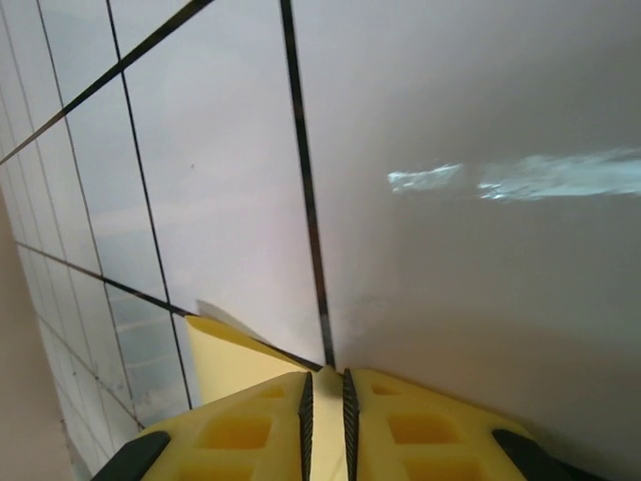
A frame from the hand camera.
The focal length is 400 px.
Can you tell if the spot at (386, 296) is closer to the camera than the spot at (111, 88)?
Answer: Yes
Which is the closer of the two, the spot at (73, 198) or the spot at (443, 112)?
Answer: The spot at (443, 112)
Please compute the straight-line distance between the spot at (201, 412) and the spot at (73, 198). Measure in mm.
Answer: 237 mm
How far is the spot at (400, 365) from me, looking through this camera in mm?
Answer: 84 mm
